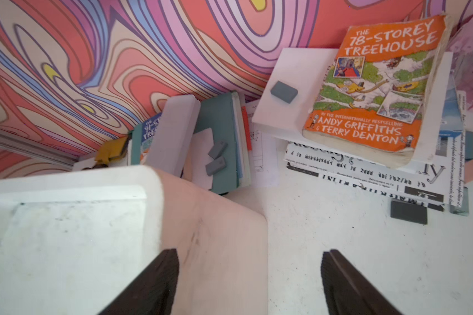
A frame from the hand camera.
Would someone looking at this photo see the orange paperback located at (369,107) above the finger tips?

yes

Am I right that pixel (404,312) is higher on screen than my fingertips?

no

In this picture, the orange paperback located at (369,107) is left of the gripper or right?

right

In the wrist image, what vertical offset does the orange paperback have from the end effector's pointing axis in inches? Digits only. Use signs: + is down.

-1.1

